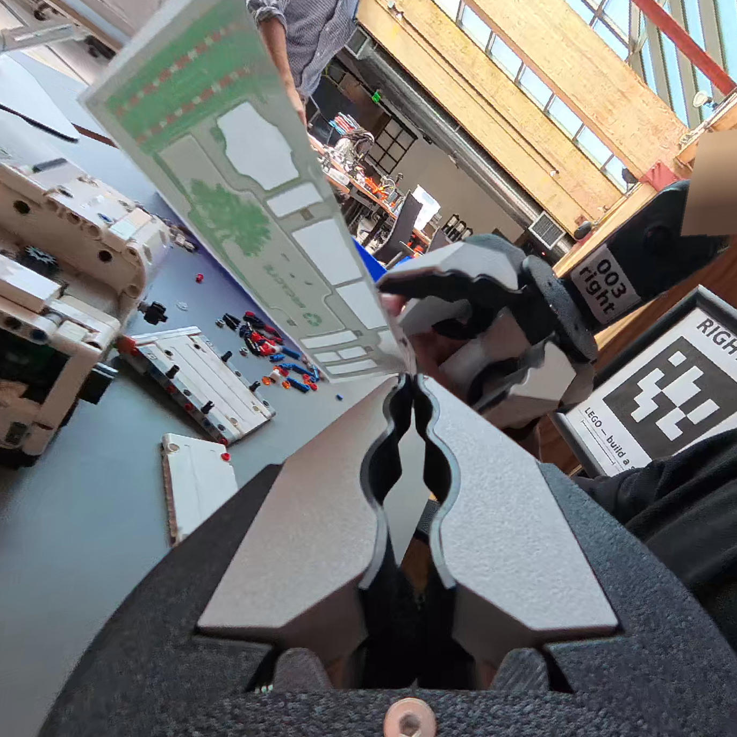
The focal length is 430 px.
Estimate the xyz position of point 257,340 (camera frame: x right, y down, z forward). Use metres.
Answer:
(-0.106, -0.024, 0.457)

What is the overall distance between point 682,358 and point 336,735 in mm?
755

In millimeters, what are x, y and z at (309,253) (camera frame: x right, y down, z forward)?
(-13, -26, 111)

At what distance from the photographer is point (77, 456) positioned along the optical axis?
23.4 centimetres

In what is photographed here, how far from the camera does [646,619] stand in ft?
0.185

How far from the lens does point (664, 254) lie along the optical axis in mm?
220

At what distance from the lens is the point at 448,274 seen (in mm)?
187

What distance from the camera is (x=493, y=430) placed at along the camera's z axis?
0.341ft

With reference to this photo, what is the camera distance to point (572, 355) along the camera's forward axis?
0.232m

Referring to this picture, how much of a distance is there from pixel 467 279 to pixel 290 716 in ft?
0.586

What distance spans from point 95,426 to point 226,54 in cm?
22.9

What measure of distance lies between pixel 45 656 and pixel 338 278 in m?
0.173

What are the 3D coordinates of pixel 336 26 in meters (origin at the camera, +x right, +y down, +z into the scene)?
(-0.076, -1.021, 1.496)

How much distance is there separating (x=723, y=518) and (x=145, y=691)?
321mm

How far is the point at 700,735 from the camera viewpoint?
0.139 feet

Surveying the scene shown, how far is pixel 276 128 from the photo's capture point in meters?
0.093

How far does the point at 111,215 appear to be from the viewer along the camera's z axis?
239 millimetres
